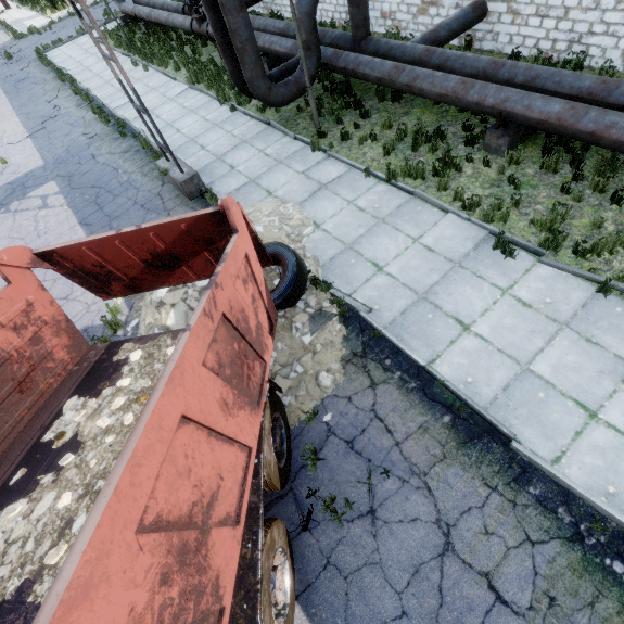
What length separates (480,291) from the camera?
610 centimetres

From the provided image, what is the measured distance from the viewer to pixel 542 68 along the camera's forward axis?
23.9 feet

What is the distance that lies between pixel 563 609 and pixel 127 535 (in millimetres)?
4669

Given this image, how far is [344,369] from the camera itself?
585 cm

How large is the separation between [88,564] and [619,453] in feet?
18.6

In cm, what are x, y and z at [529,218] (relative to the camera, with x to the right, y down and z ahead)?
(429, -184, 676)

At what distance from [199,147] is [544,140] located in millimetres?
9852

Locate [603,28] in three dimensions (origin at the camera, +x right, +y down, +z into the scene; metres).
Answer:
(7.27, -7.05, 8.47)

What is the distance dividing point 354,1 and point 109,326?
10673 millimetres

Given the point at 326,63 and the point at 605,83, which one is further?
the point at 326,63

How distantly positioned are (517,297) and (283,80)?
28.2ft

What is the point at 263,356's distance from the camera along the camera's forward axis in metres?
4.04

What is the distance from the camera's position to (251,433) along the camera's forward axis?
3261mm

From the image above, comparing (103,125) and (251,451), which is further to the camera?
(103,125)

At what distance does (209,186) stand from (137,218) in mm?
2238

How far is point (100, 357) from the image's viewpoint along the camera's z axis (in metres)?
5.14

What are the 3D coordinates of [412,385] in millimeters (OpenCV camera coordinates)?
(1590, 1156, 5427)

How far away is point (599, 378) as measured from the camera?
15.9 feet

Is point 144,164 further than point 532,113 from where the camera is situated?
Yes

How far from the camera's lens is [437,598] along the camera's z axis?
3.98 meters

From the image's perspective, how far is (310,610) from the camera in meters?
4.19

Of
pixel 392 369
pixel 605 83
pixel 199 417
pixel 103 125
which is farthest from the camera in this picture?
pixel 103 125

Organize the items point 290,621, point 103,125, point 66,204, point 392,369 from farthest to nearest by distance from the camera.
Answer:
point 103,125 > point 66,204 > point 392,369 > point 290,621
